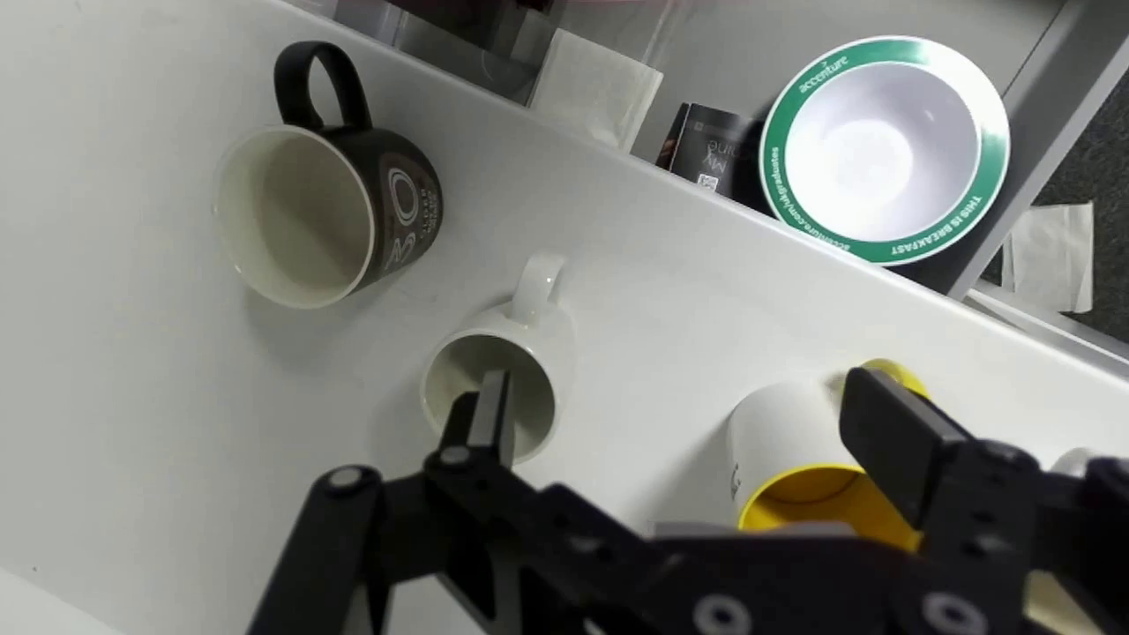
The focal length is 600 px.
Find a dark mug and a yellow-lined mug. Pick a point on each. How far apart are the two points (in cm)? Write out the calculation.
Dark mug: pixel (327, 210), depth ≈ 36.9 cm
Yellow-lined mug: pixel (794, 430), depth ≈ 30.3 cm
Difference across the image ≈ 28.6 cm
Depth difference = 36.9 − 30.3 = 6.6 cm
Distance = √(difference across the image² + depth difference²) = √(28.6² + 6.6²) = 29.4 cm
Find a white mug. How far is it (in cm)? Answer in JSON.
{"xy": [515, 338], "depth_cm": 27.2}
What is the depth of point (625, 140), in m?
0.505
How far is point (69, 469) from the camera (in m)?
0.499
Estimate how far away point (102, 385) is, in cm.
46.5
